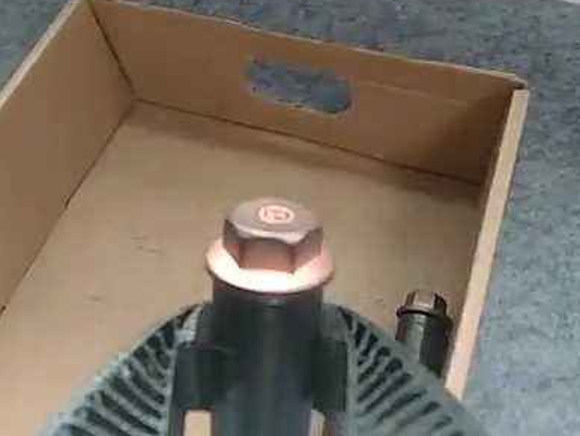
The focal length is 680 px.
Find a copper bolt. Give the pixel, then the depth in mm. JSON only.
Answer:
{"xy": [272, 245], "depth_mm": 107}

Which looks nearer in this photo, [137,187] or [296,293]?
[296,293]

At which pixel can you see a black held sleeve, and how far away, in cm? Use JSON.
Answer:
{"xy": [263, 399], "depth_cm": 11.5}

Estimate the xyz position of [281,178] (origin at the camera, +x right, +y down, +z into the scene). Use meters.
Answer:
(-0.004, -0.018, 0.314)

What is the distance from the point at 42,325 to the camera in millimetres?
294

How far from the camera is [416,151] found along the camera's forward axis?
0.978 feet

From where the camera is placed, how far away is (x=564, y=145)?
305mm

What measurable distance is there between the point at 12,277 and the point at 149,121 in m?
0.097

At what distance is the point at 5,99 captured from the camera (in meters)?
0.274

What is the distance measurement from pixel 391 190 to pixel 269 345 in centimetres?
20.3

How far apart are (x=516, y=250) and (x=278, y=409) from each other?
0.635 ft

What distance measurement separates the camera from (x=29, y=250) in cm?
30.5

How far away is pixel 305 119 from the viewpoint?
12.17 inches

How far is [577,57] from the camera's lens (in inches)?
12.89

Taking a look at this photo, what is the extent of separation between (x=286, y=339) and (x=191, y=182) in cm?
21.8

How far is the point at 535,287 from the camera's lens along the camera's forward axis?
27.4 centimetres

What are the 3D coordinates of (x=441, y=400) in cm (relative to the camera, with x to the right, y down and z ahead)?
(2.1, 2.6, 9.7)

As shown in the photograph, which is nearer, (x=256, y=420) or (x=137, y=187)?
(x=256, y=420)

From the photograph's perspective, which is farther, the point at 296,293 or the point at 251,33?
the point at 251,33
